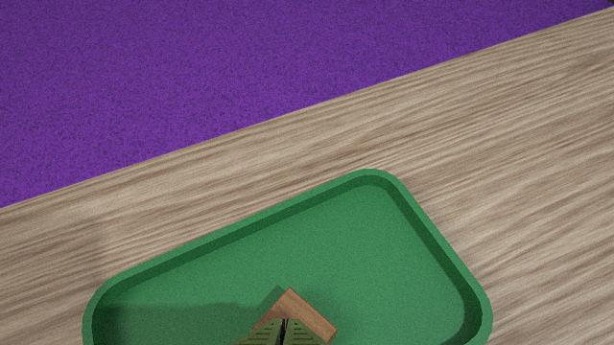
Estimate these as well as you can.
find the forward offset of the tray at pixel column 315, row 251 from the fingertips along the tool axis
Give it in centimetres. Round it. 11
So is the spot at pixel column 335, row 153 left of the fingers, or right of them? right
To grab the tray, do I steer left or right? right
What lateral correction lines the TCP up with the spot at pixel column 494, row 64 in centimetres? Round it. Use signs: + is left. -21
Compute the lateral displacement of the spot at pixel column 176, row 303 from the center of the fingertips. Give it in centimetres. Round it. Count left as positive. 8
